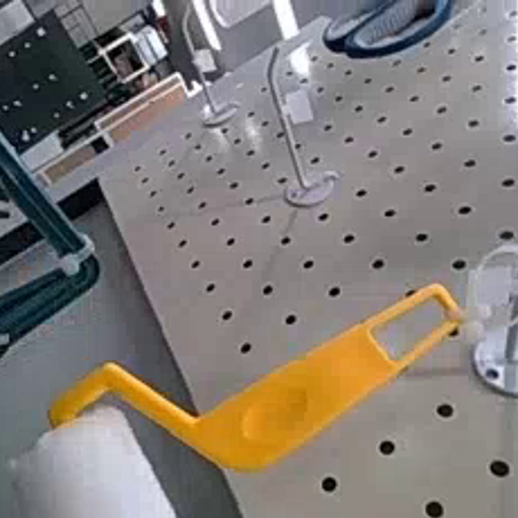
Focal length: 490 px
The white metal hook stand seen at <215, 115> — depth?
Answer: 18 inches
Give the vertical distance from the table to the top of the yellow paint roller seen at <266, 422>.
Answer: 4 inches
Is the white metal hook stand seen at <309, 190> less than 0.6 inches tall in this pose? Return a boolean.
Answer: False
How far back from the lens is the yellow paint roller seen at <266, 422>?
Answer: 6 inches
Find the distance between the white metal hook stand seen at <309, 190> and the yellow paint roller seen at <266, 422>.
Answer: 9 inches
